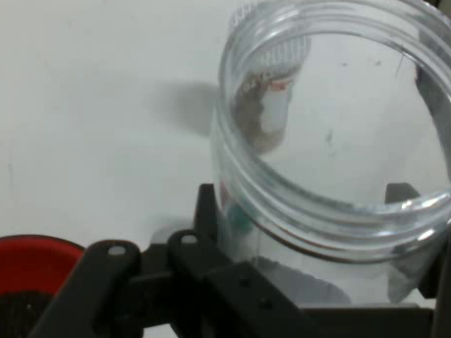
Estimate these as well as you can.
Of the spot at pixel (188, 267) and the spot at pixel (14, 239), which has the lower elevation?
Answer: The spot at pixel (14, 239)
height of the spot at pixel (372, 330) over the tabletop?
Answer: 12.9 inches
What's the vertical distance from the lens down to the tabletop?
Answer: 17.2 inches
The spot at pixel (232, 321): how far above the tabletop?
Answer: 13.0 inches
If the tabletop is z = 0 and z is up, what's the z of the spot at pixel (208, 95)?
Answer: 0.0 inches
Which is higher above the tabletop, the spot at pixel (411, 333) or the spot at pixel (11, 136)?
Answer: The spot at pixel (411, 333)
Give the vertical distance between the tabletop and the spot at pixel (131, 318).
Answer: 11.8 inches
